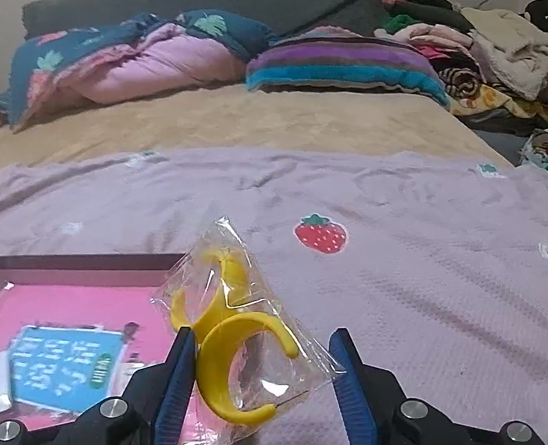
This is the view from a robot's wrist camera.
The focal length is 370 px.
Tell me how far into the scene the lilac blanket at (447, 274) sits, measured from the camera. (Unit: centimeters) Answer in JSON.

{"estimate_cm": 32.3}

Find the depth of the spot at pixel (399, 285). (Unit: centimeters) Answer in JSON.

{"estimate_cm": 31.4}

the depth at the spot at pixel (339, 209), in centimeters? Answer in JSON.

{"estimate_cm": 43.8}

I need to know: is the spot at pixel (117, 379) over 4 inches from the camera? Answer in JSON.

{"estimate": true}

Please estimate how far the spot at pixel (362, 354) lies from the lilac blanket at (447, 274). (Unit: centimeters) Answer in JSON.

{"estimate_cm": 13.0}

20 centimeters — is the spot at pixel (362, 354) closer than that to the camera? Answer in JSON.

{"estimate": false}

